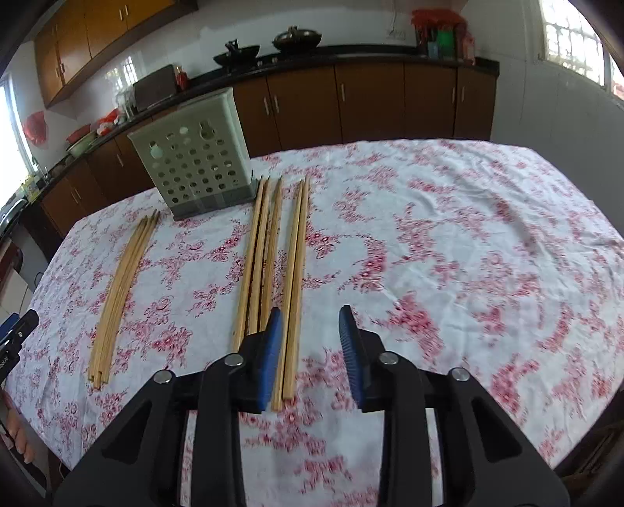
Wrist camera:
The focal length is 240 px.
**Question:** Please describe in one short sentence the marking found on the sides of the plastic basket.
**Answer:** The sides of the basket are perforated with rows of small holes.

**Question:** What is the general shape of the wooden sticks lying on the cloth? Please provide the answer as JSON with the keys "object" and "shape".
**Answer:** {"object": "wooden sticks", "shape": "long, thin and straight"}

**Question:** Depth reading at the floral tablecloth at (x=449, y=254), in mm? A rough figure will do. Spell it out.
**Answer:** One hundred ninety-eight millimetres

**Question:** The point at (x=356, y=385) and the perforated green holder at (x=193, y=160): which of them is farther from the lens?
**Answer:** The perforated green holder at (x=193, y=160)

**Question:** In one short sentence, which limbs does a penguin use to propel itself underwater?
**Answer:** A penguin propels itself underwater with its flipper-like wings.

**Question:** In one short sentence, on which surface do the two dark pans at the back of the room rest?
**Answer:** The two pans rest on the dark countertop above the wooden cabinets.

